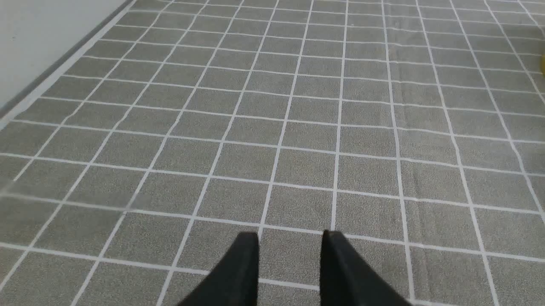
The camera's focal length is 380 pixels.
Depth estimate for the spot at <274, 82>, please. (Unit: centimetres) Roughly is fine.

39 cm

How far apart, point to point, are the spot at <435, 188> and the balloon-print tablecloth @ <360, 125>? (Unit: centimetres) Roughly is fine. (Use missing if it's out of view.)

missing

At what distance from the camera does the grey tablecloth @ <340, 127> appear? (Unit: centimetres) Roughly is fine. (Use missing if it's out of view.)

34 cm

